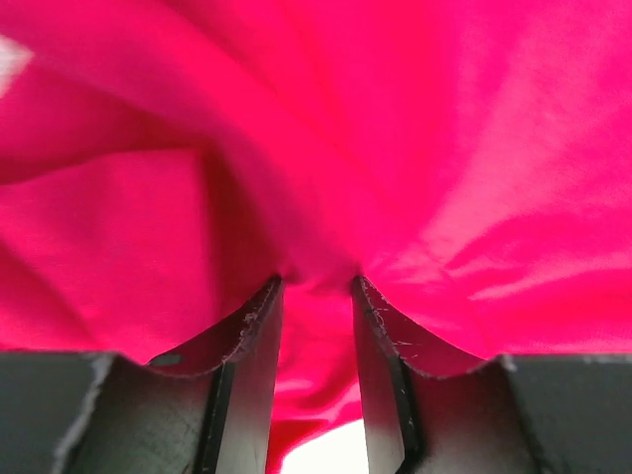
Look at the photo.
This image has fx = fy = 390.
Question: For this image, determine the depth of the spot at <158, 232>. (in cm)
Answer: approx. 13.0 cm

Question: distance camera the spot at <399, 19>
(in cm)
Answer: approx. 10.7 cm

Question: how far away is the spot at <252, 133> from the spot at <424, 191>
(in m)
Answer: approx. 0.059 m

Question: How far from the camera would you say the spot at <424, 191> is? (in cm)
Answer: approx. 13.1 cm

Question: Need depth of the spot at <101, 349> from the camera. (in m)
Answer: approx. 0.148 m

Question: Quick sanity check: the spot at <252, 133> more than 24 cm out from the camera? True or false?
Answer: false

